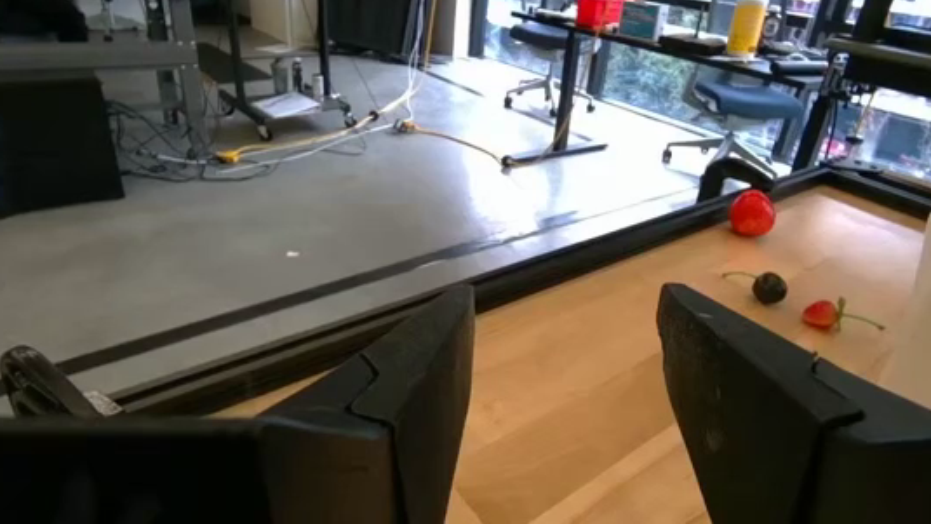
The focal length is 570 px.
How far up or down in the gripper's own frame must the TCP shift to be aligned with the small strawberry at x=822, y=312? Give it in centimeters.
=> down by 16.2 cm
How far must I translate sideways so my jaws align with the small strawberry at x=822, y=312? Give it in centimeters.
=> right by 22.9 cm
